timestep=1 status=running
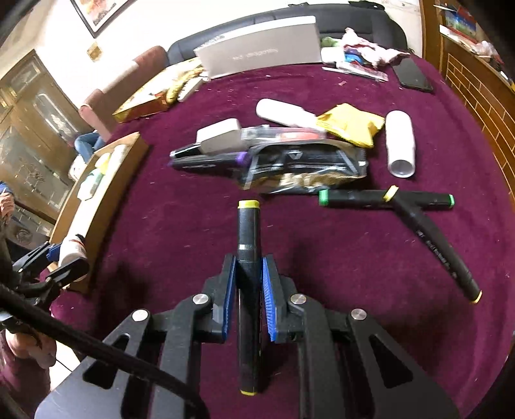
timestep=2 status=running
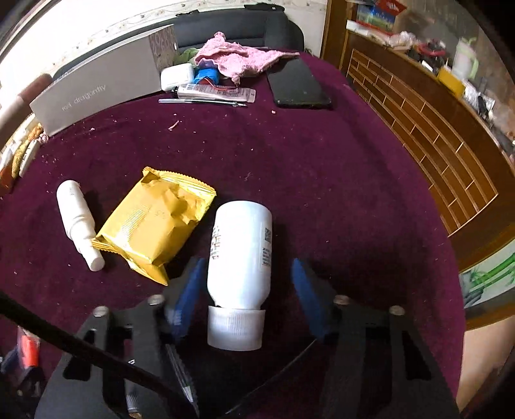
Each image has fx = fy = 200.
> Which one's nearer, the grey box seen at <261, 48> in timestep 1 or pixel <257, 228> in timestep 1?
I'd say pixel <257, 228> in timestep 1.
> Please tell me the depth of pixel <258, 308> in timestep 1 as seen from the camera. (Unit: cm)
Estimated at 10.7 centimetres.
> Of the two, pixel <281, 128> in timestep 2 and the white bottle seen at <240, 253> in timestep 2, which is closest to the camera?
The white bottle seen at <240, 253> in timestep 2 is closer to the camera.
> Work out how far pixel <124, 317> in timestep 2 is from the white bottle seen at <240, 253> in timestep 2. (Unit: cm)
Around 6.4 centimetres.
